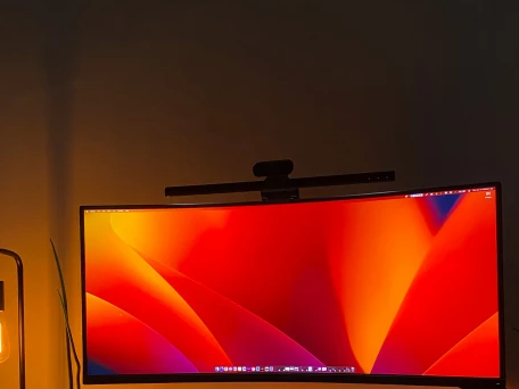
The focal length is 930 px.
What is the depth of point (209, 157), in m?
1.89
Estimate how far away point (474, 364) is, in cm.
151.6
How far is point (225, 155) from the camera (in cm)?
188.4
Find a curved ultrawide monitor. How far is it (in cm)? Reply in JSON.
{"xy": [296, 290], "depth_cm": 162.5}
